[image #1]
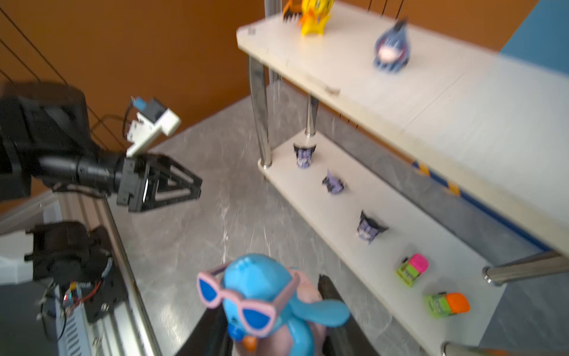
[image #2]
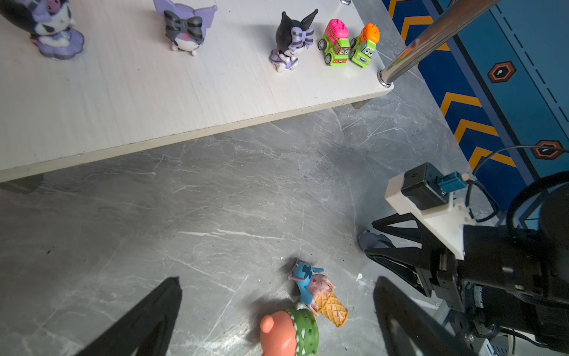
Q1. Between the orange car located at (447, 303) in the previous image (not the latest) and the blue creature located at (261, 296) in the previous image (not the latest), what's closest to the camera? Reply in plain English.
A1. The blue creature.

